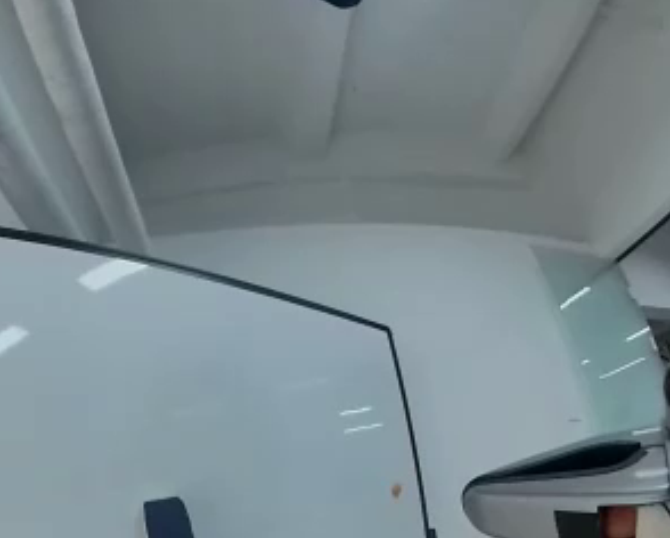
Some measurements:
Input: How far apart are the dark eraser located at (174, 532) and pixel (390, 112) in real space, point to point in cm?
Output: Approx. 233.0 cm.
Input: How far apart are pixel (497, 356) and pixel (162, 245) in real space, point to point in cm?
Output: Approx. 159.2 cm.
Input: How far apart are pixel (363, 473) and pixel (545, 463) in real space, point to point in cm?
Output: Approx. 63.9 cm.
Input: How far apart are pixel (470, 507) and pixel (545, 457) in real space, point to point in cm?
Output: Approx. 5.2 cm.
Input: What depth would a depth sensor at the camera report for pixel (470, 507) in cm?
Output: Approx. 15.5 cm.
Input: depth from camera for the dark eraser located at (174, 532)
Give it in cm.
Output: Approx. 32.8 cm.
